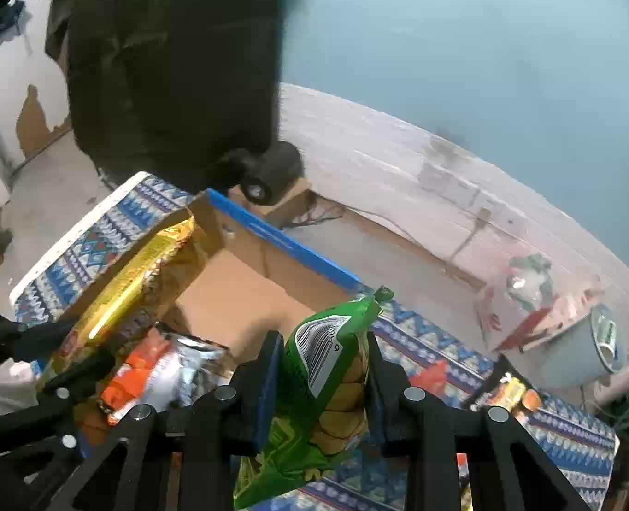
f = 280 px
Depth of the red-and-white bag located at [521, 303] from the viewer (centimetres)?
The depth is 56.6 cm.
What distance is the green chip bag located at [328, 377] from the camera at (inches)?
Estimated at 3.6 in.
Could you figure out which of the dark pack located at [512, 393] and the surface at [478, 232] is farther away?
The farther one is the surface at [478, 232].
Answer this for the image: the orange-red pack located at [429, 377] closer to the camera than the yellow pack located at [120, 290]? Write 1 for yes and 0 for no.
0
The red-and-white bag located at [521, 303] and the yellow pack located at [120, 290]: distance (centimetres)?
Looks like 76.9 cm.
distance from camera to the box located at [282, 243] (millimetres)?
I'd say 304 mm.
